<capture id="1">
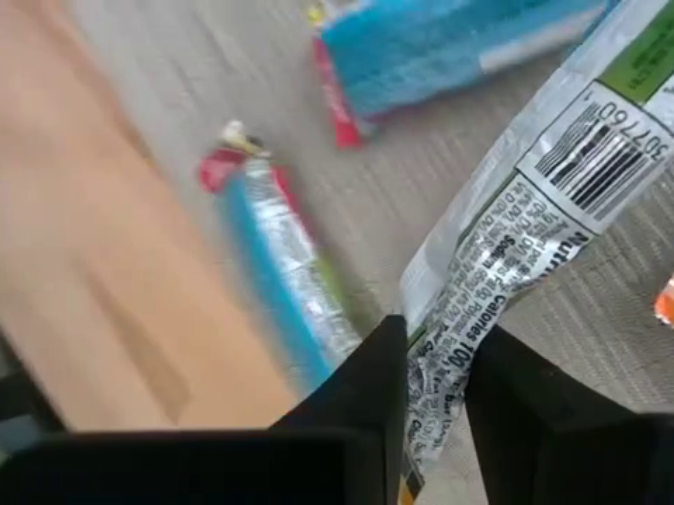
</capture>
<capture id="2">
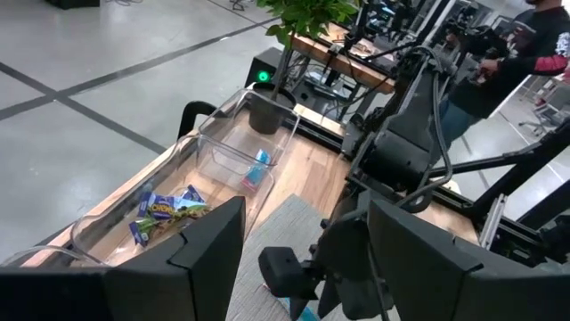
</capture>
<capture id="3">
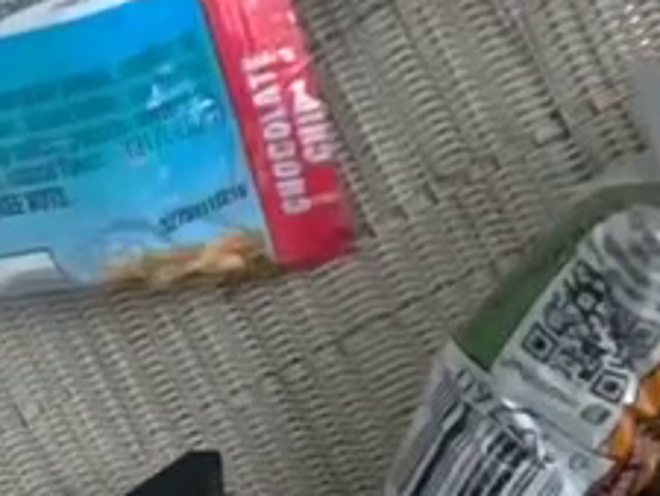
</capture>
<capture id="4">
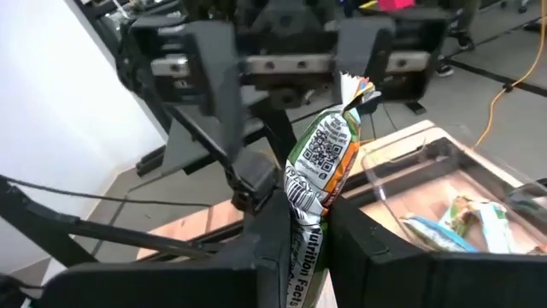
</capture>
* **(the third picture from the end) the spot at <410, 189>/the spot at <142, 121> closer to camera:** the spot at <410, 189>
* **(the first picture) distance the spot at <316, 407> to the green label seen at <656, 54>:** 0.076 m
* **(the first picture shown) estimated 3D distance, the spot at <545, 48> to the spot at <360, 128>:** 0.062 m
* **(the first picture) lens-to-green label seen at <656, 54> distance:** 0.067 m
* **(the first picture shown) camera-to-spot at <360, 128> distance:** 0.153 m
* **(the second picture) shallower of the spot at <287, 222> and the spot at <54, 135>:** the spot at <287, 222>
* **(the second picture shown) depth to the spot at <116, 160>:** 1.651 m
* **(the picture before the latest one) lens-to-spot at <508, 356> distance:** 0.085 m
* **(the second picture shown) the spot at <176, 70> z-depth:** 2.692 m
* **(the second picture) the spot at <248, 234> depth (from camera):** 0.509 m
